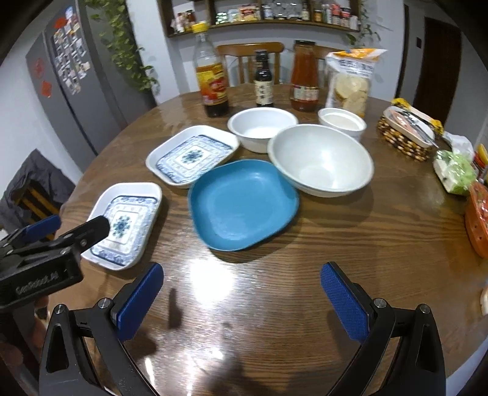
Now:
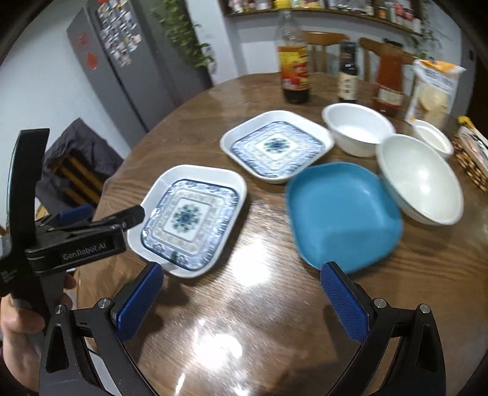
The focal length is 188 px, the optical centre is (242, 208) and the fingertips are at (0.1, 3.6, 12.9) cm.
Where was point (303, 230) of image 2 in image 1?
[206, 222]
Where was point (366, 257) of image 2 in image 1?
[262, 235]
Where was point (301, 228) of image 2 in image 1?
[204, 220]
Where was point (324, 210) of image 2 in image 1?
[225, 203]
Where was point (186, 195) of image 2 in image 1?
[121, 208]
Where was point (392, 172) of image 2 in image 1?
[286, 159]
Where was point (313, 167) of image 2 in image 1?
[213, 169]
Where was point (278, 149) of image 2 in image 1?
[193, 159]
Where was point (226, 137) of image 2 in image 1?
[151, 156]
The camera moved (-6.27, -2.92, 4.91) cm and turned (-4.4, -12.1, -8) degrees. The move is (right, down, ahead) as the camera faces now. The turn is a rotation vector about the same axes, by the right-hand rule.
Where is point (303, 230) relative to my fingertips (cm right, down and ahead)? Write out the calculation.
In image 1: (206, 222)
Lens distortion: small
With the camera's turn undone = (206, 222) rotated by (4.4, 12.1, 8) degrees = (245, 205)
Parallax in x = 245 - 303 = -58 px
Pixels from centre = 245 - 242 = 3 px
Depth = (focal length * move right - pixels from centre * move ahead) / parallax = (188 * (-6.27) - 3 * 4.91) / (-58) = (-1178.76 - 14.73) / (-58) = -1193.49 / (-58) = 20.6 cm
Right of the camera ≈ 6.9 cm
Down from the camera ≈ 2.5 cm
Offset = (right, down, depth) - fingertips = (6.9, 2.5, 20.6) - (0.1, 3.6, 12.9) = (6.8, -1.1, 7.7) cm
Between the fingers? no
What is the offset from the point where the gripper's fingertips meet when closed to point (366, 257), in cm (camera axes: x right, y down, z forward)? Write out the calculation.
In image 1: (262, 235)
Lens distortion: too large to triangulate
Estimated depth ≈ 16.4 cm
Right of the camera ≈ 13.3 cm
Down from the camera ≈ 5.3 cm
Offset = (right, down, depth) - fingertips = (13.3, 5.3, 16.4) - (0.1, 3.6, 12.9) = (13.2, 1.7, 3.5) cm
Between the fingers? no
